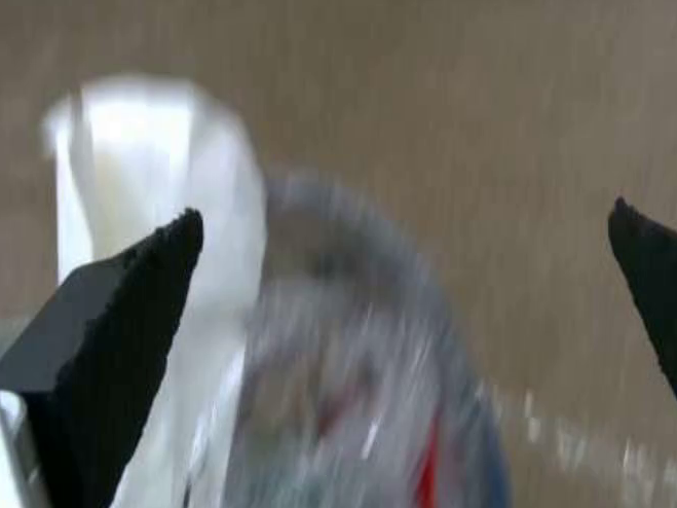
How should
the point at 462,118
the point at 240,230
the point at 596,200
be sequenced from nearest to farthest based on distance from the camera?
the point at 240,230
the point at 596,200
the point at 462,118

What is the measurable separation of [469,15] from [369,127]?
0.869 feet

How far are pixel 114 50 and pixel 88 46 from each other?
0.327ft

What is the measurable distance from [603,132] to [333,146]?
422 millimetres

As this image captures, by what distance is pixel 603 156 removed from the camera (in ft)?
2.228

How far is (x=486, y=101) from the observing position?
79.6 centimetres

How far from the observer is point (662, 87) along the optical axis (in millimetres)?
707

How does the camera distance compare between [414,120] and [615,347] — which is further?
[414,120]

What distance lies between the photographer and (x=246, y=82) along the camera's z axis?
39.95 inches

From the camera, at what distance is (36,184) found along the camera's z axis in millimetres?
1051

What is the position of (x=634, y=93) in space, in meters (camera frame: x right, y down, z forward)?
(0.446, -0.182, 0.716)

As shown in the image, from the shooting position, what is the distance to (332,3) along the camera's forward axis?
1.059m

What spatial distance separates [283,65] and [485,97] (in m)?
0.417

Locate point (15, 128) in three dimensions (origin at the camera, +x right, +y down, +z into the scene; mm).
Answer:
(-739, -219, 1187)

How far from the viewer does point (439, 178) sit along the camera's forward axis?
749 mm

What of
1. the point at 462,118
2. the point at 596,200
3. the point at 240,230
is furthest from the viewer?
the point at 462,118

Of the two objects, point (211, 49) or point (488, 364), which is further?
point (211, 49)

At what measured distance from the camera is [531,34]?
83.8 cm

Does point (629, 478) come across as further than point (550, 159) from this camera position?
No

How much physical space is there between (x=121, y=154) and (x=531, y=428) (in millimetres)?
469

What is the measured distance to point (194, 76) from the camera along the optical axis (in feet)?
3.525

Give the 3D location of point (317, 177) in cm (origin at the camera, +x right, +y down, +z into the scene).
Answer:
(-3.1, -9.6, 82.7)

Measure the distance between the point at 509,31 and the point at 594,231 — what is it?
0.360 meters
